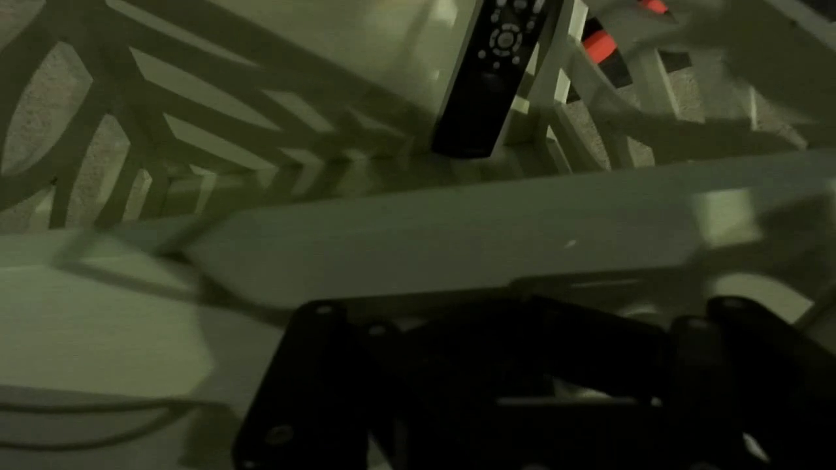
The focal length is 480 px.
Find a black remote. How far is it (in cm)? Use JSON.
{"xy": [512, 18], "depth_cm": 37.7}
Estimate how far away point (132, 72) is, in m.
0.393
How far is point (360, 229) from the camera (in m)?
0.115
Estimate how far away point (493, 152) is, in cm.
49.5
